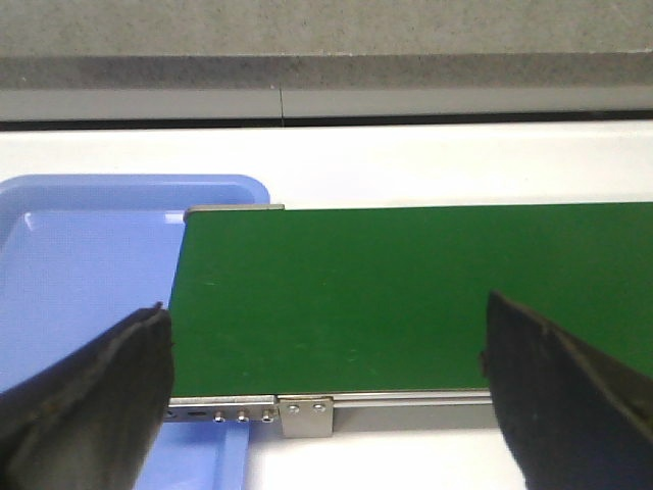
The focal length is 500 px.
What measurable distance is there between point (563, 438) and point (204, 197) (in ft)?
1.397

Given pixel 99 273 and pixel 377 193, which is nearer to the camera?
pixel 99 273

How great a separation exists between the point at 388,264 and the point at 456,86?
0.253 meters

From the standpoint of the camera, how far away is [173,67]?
50.4 cm

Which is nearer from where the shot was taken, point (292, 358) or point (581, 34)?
point (292, 358)

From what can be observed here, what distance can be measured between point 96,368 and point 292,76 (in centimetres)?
46.6

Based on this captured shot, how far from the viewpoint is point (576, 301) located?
34.2 cm

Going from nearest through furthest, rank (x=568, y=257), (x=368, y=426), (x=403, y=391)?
(x=403, y=391), (x=368, y=426), (x=568, y=257)

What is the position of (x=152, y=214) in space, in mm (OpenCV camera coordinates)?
(-167, -7, 479)

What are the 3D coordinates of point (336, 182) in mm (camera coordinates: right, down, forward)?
(9, -41, 509)

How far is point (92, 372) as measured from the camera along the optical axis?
0.077 metres

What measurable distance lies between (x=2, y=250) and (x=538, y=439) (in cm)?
48.9

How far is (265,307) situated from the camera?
0.342 meters

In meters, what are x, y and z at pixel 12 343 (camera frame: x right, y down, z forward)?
(-0.246, 0.095, 0.395)

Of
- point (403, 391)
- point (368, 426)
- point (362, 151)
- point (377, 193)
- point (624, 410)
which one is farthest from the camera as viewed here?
point (362, 151)

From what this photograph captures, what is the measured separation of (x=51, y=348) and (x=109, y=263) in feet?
0.273

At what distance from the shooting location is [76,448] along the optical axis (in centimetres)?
7.2

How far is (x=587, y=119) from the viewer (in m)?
0.575

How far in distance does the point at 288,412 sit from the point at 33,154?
41.4cm

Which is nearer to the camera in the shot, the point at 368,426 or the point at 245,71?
the point at 368,426

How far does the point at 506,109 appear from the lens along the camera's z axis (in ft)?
1.851

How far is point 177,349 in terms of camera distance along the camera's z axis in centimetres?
32.2

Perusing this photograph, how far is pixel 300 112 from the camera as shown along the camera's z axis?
56.2 cm
